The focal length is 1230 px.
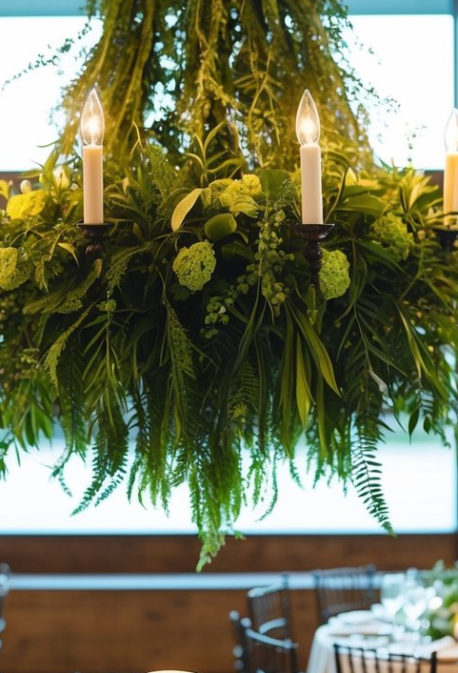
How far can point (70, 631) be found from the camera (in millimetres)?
6964

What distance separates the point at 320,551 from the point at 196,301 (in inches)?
223

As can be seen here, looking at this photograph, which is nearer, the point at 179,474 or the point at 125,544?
the point at 179,474

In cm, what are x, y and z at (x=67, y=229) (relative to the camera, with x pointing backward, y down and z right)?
(-191, -17, -25)

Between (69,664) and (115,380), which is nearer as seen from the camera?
(115,380)

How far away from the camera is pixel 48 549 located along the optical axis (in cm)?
741

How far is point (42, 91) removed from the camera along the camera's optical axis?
23.4 feet

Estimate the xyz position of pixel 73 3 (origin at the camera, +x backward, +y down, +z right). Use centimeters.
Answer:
(-731, -200, -93)

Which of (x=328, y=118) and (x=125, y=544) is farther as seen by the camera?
(x=125, y=544)

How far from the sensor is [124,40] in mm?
2161

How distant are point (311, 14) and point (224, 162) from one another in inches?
12.3

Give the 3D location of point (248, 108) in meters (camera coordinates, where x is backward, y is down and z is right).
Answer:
(-2.07, -0.39, 0.03)

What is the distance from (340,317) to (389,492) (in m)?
5.55

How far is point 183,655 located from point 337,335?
17.5ft

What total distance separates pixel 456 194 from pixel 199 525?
28.1 inches

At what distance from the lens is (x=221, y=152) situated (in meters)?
2.06

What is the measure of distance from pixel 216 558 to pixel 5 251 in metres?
5.60

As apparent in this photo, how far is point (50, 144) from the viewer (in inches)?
84.9

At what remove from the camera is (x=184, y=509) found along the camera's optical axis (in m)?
7.51

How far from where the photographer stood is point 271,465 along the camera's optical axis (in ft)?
6.72

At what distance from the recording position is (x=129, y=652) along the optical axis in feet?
22.8
